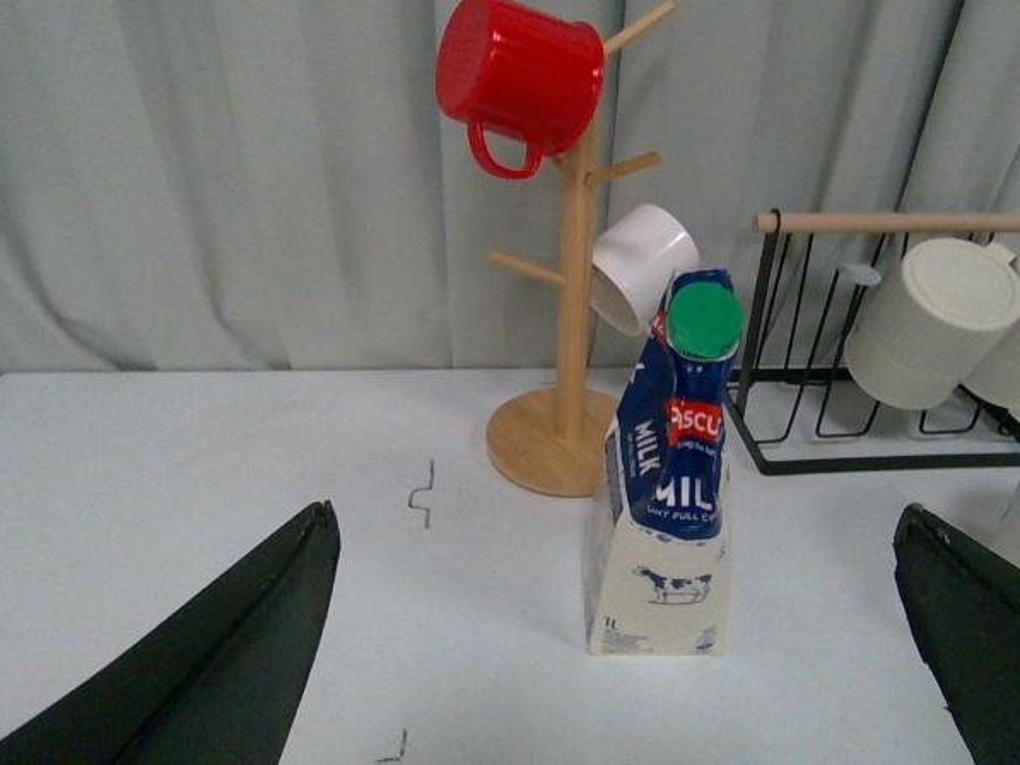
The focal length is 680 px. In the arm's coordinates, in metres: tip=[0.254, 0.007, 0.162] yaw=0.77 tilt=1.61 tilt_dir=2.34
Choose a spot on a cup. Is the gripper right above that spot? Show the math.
Cup: at (520, 72)
Going straight down, the gripper lands: below the picture
Gap right in the picture: about -0.020 m
Gap up in the picture: about 0.284 m
Picture right, in the arm's axes = (cos(yaw), sin(yaw)) = (cos(0.77), sin(0.77)) = (0.718, 0.696)
Picture up, in the arm's axes = (-sin(yaw), cos(yaw)) = (-0.696, 0.718)
Move = gap right * picture right + gap up * picture up = -0.020 * (0.718, 0.696) + 0.284 * (-0.696, 0.718) = (-0.212, 0.190) m
New position = tip + move = (0.254, 0.007) + (-0.212, 0.190) = (0.042, 0.197) m
Length of the move = sqrt((-0.212)^2 + 0.190^2) = 0.285 m
Lined up (within 0.02 m)? 0.285 >= 0.02, so no
